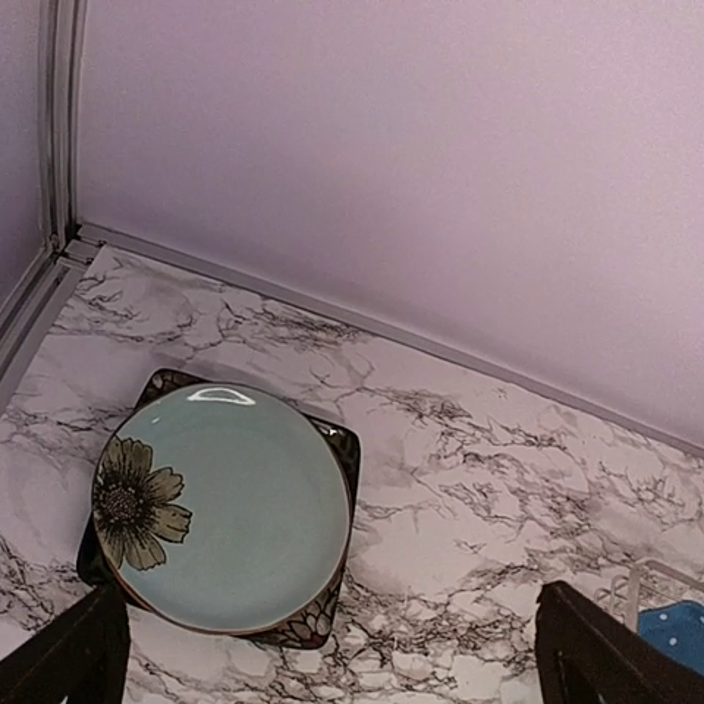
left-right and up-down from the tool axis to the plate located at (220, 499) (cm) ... 8.3 to the left; 15.8 down
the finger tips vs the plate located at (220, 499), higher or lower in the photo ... lower
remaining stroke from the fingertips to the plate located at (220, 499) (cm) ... 22.7
